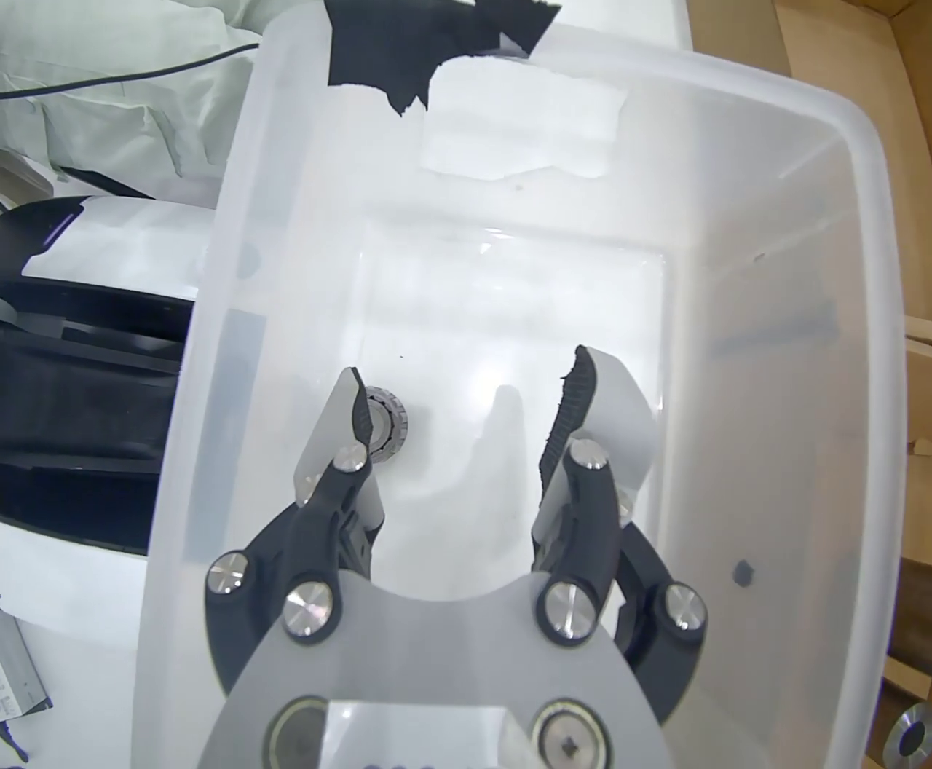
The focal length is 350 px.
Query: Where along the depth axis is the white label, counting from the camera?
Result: About 12.1 centimetres
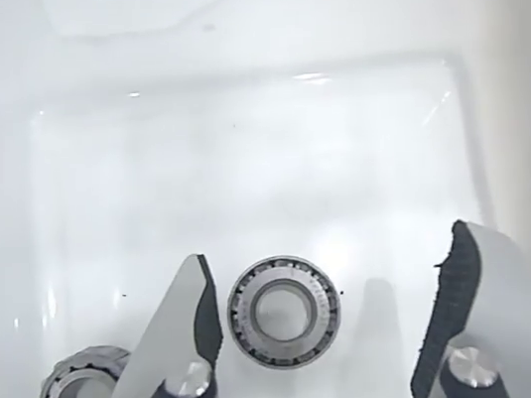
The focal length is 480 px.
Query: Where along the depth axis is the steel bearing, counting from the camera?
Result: About 17.1 centimetres
